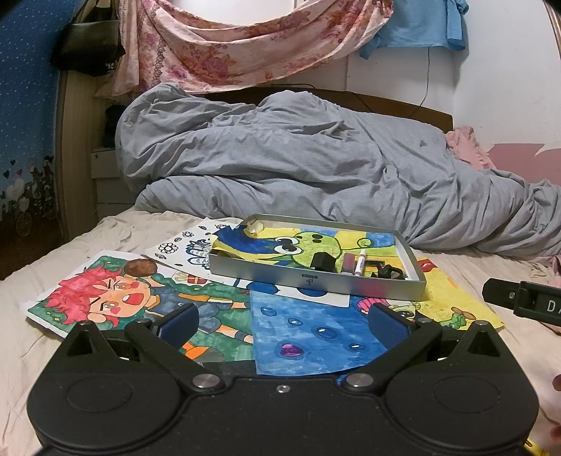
camera depth of the point at (161,100):
770 mm.
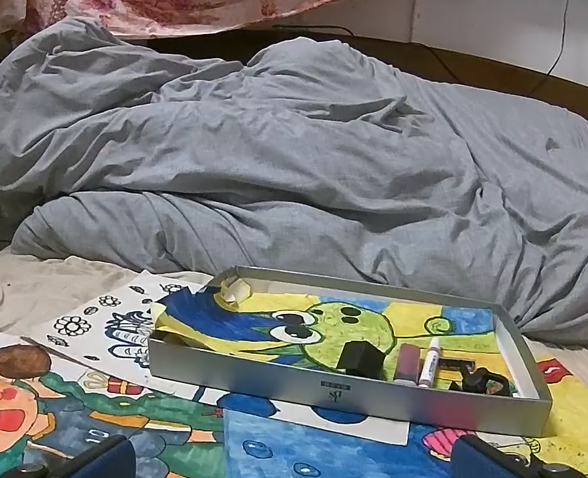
camera depth of the point at (149,32):
1195 mm.
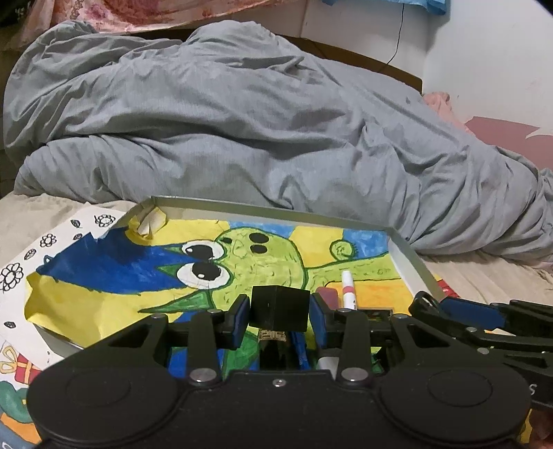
camera depth of the point at (362,152):
395 mm.
